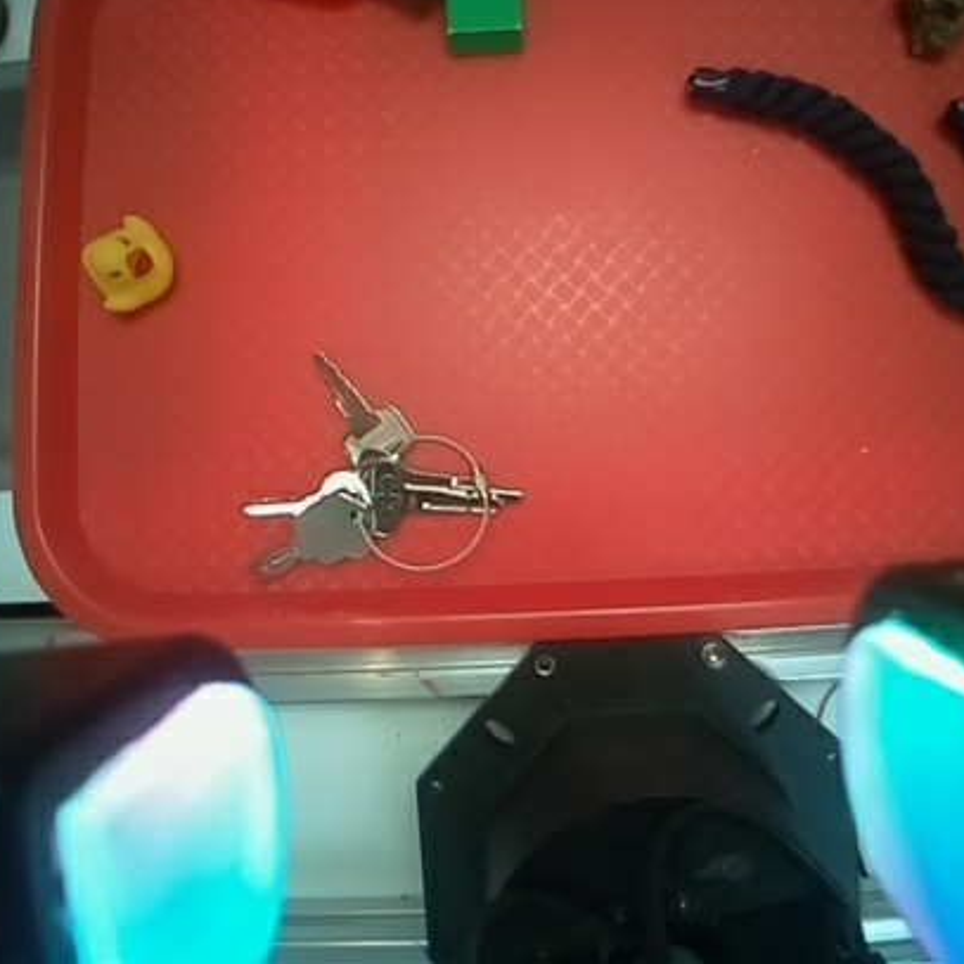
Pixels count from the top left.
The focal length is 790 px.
**Do you know how wide the duck at (129, 266) is (mm)? Reply in plain English.**
Side to side, the width of the duck at (129, 266) is about 31 millimetres.

**Compute the depth of the red tray at (562, 595) in camera coordinates. Use mm. Reply in plain English.**
The camera's distance to the red tray at (562, 595) comes out to 278 millimetres.

**camera to the duck at (129, 266) distance pls
Use mm. Reply in plain English.**
The duck at (129, 266) appears at a camera distance of 280 millimetres.

